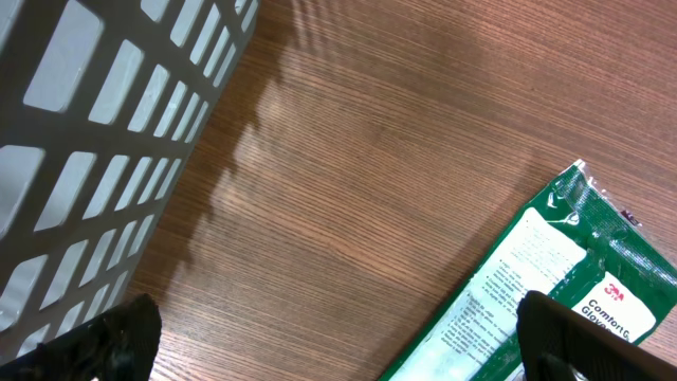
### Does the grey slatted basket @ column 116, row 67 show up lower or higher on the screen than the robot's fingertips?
In the camera image, the grey slatted basket @ column 116, row 67 appears higher than the robot's fingertips.

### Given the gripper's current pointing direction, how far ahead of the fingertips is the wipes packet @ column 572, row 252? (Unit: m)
The along-axis distance from the fingertips to the wipes packet @ column 572, row 252 works out to 0.132 metres.

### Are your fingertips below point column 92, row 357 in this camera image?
No.

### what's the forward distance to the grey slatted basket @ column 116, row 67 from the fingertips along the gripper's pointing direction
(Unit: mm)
Along where the gripper points, the separation between its tips and the grey slatted basket @ column 116, row 67 is 36 millimetres.

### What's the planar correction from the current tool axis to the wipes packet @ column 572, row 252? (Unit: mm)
The sideways and vertical offset from the gripper's axis to the wipes packet @ column 572, row 252 is 170 millimetres right and 76 millimetres down.

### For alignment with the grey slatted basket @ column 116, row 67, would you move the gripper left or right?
Relative to the end effector, the grey slatted basket @ column 116, row 67 falls on the left.

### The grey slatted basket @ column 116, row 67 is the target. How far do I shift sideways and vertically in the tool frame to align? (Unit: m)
The sideways and vertical offset from the gripper's axis to the grey slatted basket @ column 116, row 67 is 0.065 metres left and 0.061 metres up.

